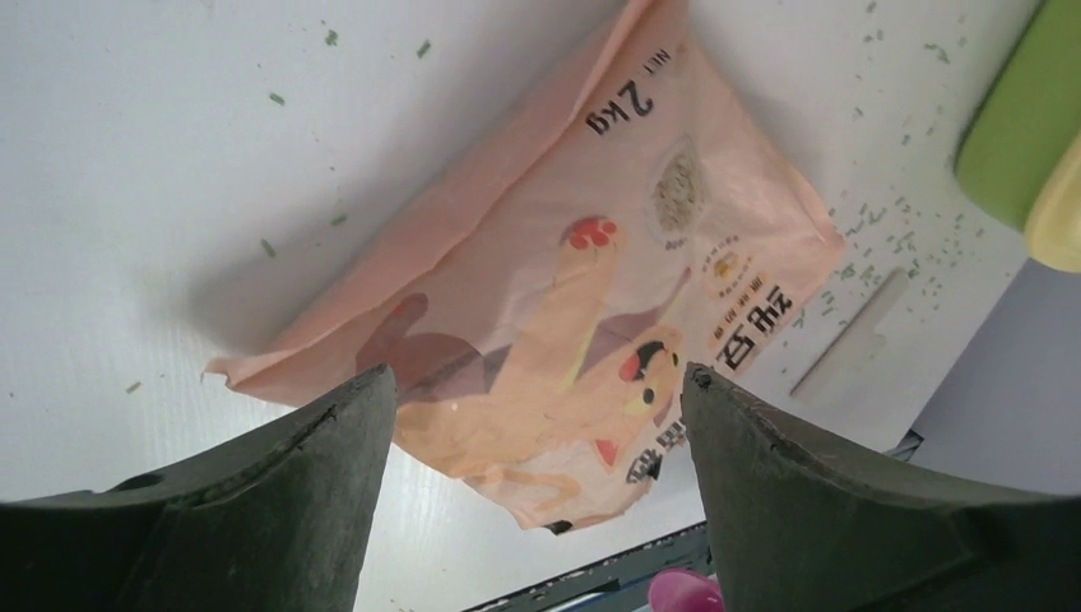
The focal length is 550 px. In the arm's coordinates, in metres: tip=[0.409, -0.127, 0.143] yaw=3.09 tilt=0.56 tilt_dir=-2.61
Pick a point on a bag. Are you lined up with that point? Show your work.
Bag: pixel (609, 254)
Going straight down, the gripper lands at: (417, 223)
Gap right in the picture ≈ 0.070 m
Gap up in the picture ≈ -0.012 m
Picture right, in the arm's axes = (cos(yaw), sin(yaw)) = (cos(3.09), sin(3.09)) = (-0.999, 0.052)
Picture up, in the arm's axes = (-sin(yaw), cos(yaw)) = (-0.052, -0.999)
Move = gap right * picture right + gap up * picture up = 0.070 * (-0.999, 0.052) + (-0.012) * (-0.052, -0.999) = (-0.069, 0.016) m
Target = tip + move = (0.409, -0.127) + (-0.069, 0.016) = (0.340, -0.111) m
Length of the move = sqrt((-0.069)^2 + 0.016^2) = 0.071 m
Lined up (within 0.02 m)? 0.071 >= 0.02, so no
